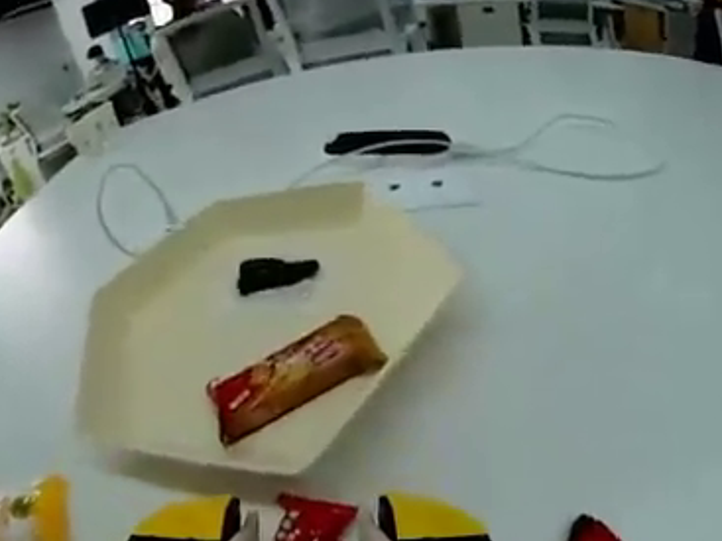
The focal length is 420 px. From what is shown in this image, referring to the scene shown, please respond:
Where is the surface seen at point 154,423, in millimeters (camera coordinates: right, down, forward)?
(-100, 75, 176)

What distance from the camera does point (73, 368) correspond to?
0.223 m

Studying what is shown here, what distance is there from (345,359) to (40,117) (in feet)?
12.126

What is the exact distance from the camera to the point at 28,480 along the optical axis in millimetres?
156

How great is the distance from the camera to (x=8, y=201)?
9.534ft

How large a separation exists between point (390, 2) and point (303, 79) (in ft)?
3.113

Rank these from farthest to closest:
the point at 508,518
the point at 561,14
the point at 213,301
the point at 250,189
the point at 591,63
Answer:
the point at 561,14 → the point at 591,63 → the point at 250,189 → the point at 213,301 → the point at 508,518

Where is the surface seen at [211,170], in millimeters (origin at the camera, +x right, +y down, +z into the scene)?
(-164, -115, 436)

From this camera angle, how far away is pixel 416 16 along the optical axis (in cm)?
221.5

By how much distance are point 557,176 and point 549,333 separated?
0.167 m

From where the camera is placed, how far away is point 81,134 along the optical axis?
0.670 metres

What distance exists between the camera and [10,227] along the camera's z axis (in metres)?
0.519

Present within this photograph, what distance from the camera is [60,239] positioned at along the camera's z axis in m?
0.405

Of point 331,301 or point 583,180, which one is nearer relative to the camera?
point 331,301

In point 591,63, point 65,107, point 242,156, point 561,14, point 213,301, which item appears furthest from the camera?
point 65,107

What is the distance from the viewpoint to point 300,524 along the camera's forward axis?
12.8 centimetres

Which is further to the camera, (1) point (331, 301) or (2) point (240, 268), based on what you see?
(2) point (240, 268)

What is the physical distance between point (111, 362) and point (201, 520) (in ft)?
0.548

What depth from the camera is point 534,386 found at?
0.548 ft

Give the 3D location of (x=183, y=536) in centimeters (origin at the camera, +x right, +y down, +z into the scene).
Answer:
(-3.6, 5.5, 6.8)

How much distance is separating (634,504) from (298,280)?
0.206 meters

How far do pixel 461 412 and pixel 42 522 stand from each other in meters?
0.205

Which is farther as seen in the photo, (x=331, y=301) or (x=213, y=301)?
(x=213, y=301)
